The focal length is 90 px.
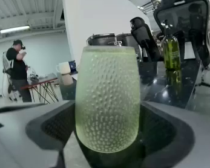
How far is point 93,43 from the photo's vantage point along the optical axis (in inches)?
61.78

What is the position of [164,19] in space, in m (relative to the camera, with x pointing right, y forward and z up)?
(0.568, 0.614, 0.565)

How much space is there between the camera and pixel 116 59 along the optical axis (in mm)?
73

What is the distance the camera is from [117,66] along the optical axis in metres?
0.074

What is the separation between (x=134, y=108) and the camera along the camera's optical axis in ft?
0.284

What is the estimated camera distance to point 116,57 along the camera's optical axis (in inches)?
2.85

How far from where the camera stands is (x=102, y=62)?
73mm

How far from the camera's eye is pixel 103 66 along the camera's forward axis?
0.245 feet

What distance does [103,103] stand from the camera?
0.320ft

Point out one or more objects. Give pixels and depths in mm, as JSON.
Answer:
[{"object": "cup", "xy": [107, 97], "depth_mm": 95}]
